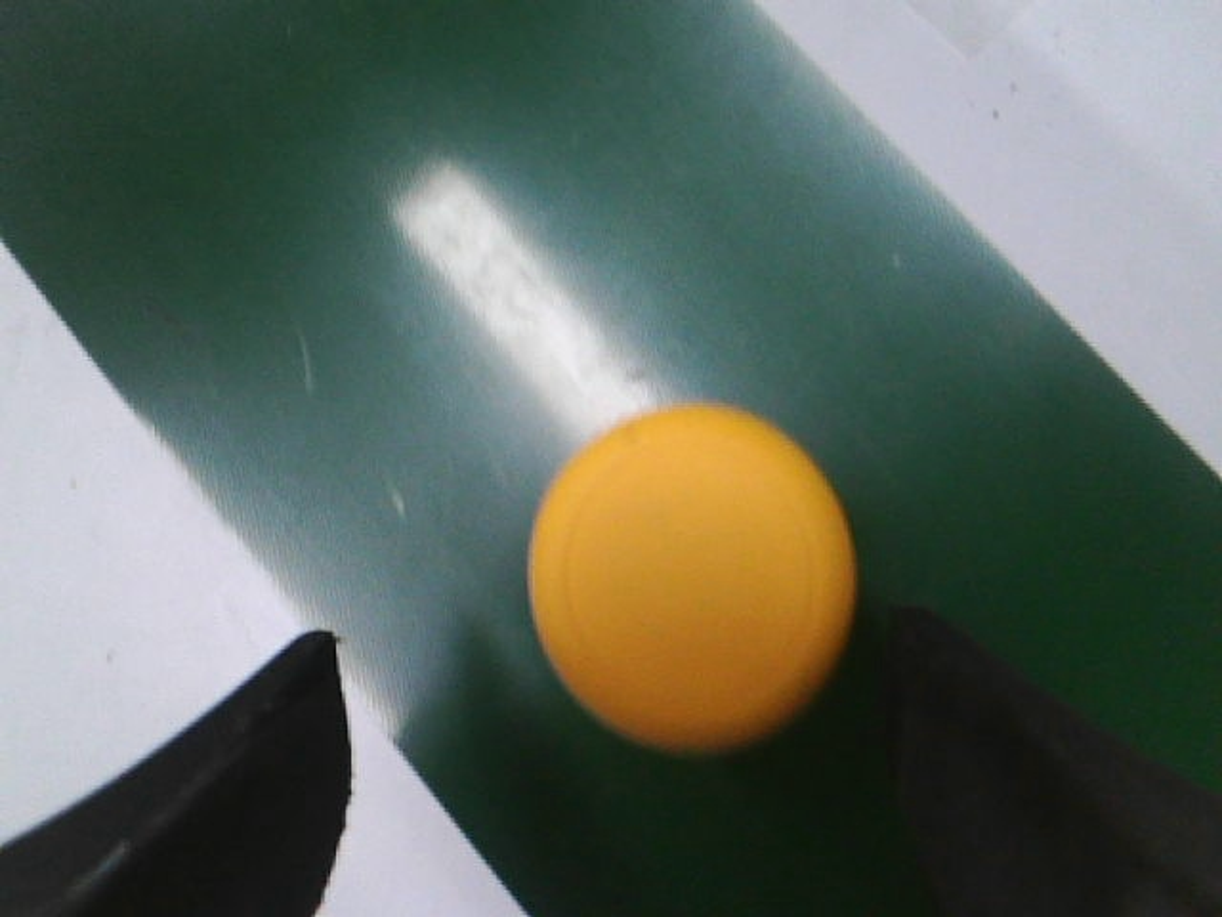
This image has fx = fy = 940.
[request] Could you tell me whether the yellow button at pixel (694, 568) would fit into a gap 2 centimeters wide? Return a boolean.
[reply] False
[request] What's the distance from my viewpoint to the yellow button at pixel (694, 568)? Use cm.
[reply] 11.0 centimeters.
